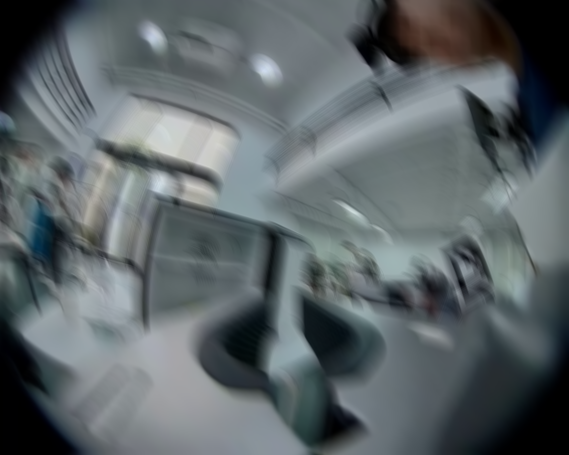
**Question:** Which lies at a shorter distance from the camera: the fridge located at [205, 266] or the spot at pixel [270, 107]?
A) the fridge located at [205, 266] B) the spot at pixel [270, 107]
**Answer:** A

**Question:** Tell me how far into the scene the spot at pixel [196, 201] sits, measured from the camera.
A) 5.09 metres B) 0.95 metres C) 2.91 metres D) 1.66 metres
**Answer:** C

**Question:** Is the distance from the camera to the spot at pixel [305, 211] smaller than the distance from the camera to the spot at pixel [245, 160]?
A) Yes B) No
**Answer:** B

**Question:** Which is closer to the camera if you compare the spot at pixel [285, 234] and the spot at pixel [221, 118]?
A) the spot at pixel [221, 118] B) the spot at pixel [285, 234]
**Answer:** B

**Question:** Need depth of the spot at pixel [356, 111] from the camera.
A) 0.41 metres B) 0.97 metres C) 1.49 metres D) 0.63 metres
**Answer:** C

